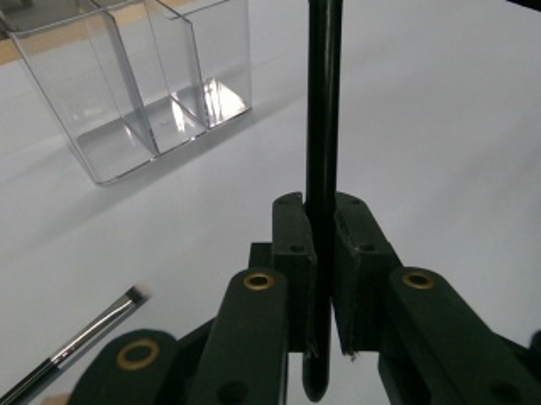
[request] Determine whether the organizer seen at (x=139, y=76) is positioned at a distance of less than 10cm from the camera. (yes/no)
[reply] No
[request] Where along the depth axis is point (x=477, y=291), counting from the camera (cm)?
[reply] It's 19cm away.
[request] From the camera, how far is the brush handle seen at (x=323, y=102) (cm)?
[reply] The brush handle seen at (x=323, y=102) sits about 7cm away.
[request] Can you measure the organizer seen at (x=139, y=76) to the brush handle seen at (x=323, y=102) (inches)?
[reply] Best guess: 6in.
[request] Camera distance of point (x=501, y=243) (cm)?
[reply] Approximately 21cm.
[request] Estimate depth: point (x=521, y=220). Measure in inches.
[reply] Looks like 9in.
